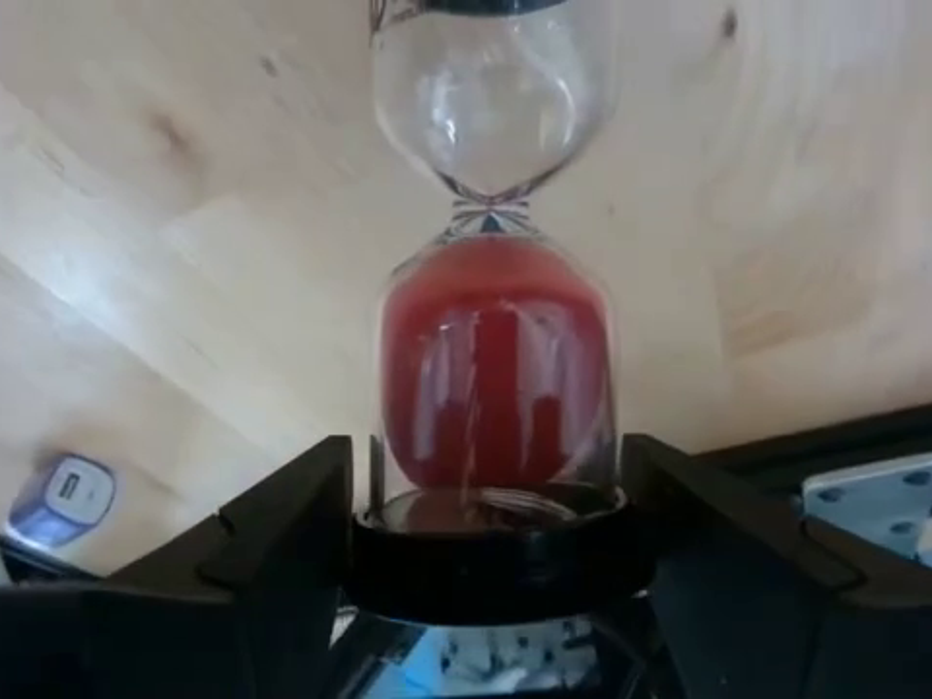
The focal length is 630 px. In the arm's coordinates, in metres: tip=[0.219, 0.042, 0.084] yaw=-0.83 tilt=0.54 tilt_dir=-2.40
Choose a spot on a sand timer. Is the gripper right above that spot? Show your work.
Sand timer: at (492, 465)
Going straight down, the gripper lands at: (466, 161)
Gap right in the picture ≈ -0.001 m
Gap up in the picture ≈ 0.020 m (as if seen from straight overhead; perspective puts the point's pixel below the landing spot)
Picture right, in the arm's axes = (cos(yaw), sin(yaw)) = (cos(-0.83), sin(-0.83)) = (0.675, -0.738)
Picture up, in the arm's axes = (-sin(yaw), cos(yaw)) = (0.738, 0.675)
Move = gap right · picture right + gap up · picture up = -0.001 · (0.675, -0.738) + 0.020 · (0.738, 0.675) = (0.014, 0.014) m
New position = tip + move = (0.219, 0.042) + (0.014, 0.014) = (0.233, 0.056) m
Length of the move = √(0.014² + 0.014²) = 0.01980 m
Lined up (within 0.02 m)? 0.01980 < 0.02, so yes
